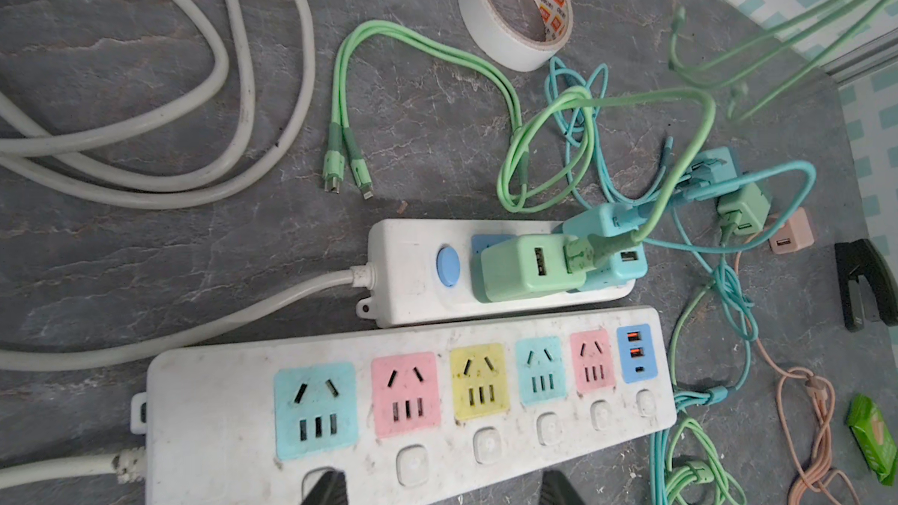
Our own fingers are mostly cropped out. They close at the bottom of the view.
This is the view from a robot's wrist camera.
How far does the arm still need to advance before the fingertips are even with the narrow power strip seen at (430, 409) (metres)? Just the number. 0.082
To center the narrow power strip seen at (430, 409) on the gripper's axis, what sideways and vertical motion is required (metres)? left 0.003, down 0.057
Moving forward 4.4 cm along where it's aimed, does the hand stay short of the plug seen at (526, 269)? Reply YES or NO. YES
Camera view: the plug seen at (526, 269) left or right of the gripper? right
